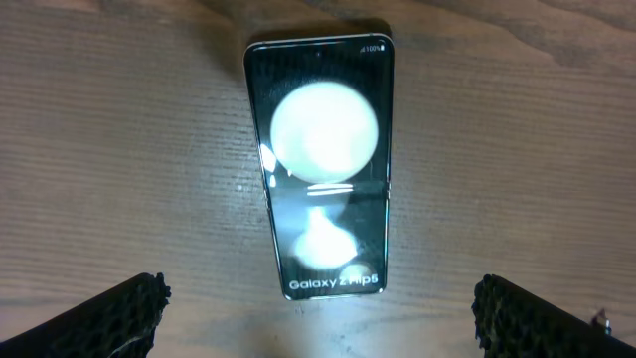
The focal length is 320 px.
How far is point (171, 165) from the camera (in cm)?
17.9
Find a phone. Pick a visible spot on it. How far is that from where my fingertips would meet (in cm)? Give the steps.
Where the fingertips would meet: pixel (317, 293), depth ≈ 9.5 cm
Phone: pixel (319, 78), depth ≈ 15.4 cm
Forward = object depth − fingertip depth = 15.4 − 9.5 = 5.9 cm
Right of the fingertips ≈ 0.0 cm
Down from the fingertips ≈ -8.2 cm
Straight-line distance = √(forward² + right² + down²) = √(5.9² + 0.0² + (-8.2)²) = 10.1 cm
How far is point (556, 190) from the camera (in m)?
0.197
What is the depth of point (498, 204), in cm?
19.9
